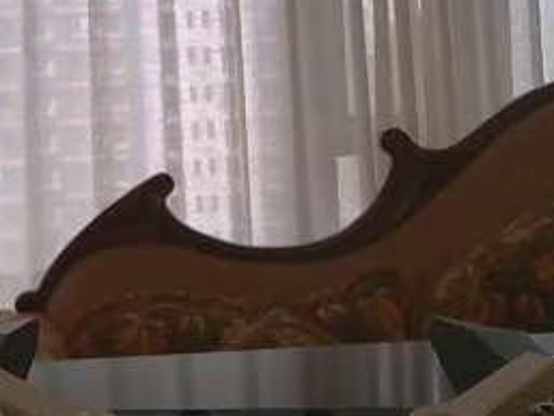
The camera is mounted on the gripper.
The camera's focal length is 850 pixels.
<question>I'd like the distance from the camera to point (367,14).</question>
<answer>~2.57 metres</answer>
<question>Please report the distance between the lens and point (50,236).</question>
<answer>~2.48 metres</answer>
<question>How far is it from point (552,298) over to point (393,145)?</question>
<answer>~0.49 metres</answer>
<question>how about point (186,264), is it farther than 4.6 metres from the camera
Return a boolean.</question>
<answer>False</answer>
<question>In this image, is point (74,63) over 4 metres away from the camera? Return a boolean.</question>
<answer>False</answer>
